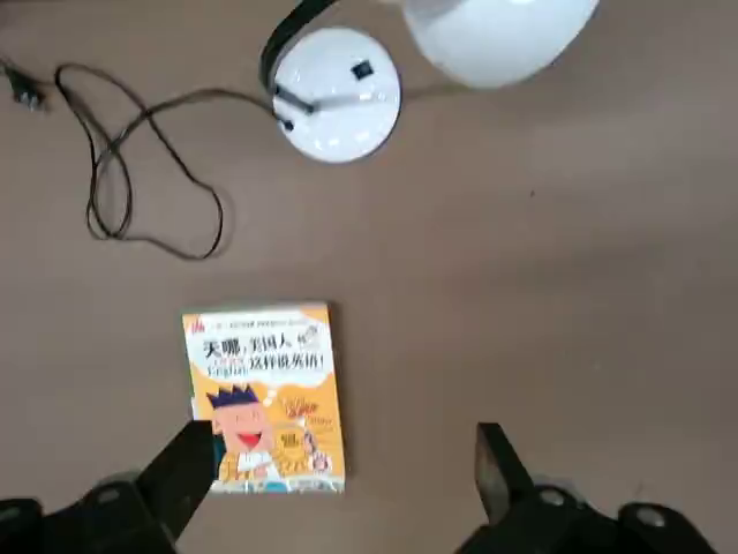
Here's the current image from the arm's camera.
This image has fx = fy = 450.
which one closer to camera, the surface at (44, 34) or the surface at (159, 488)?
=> surface at (159, 488)
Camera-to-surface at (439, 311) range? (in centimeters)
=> 53.7
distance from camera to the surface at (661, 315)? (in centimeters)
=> 52.2
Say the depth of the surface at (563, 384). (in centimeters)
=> 54.3
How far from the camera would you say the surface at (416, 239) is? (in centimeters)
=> 52.4
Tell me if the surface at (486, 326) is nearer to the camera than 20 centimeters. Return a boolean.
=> False
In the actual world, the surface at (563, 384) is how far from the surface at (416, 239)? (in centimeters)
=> 25.3
